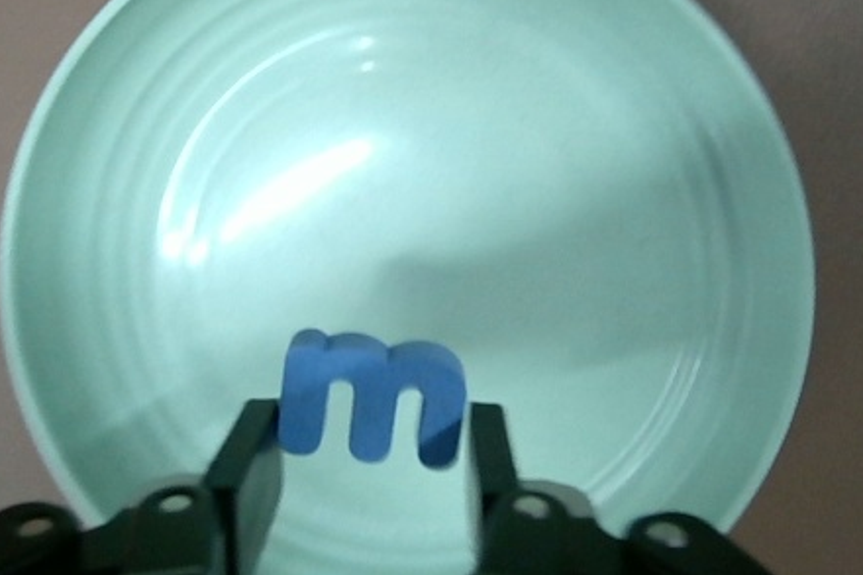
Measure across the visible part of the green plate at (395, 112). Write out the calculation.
Actual size ≈ 19.3 cm
Edges: (8, 195), (806, 213)
Apparent size = √((806 − 8)² + (213 − 195)²) = 798 px
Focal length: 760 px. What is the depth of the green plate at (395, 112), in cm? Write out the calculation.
Depth = focal length × actual size / apparent size = 760 × 19.3 / 798 = 18.4 cm
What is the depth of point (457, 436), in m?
0.148
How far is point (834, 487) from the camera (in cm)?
21.0
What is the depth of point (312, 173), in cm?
20.4
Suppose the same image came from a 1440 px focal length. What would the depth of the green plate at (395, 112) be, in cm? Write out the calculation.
Depth = focal length × actual size / apparent size = 1440 × 19.3 / 798 = 34.8 cm
